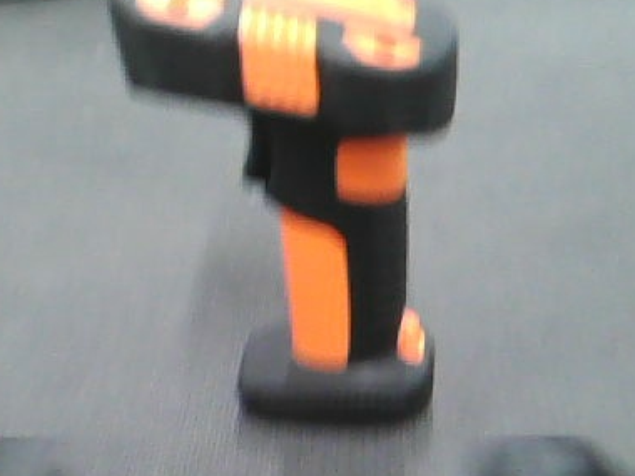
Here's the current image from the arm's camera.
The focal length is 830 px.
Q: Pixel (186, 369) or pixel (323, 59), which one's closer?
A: Pixel (323, 59).
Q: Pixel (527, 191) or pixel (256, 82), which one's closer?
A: Pixel (256, 82).
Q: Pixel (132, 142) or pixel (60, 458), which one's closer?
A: Pixel (60, 458).
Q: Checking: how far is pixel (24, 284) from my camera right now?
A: 41.8 centimeters.
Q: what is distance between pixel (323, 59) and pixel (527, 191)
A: 25.4 centimeters.
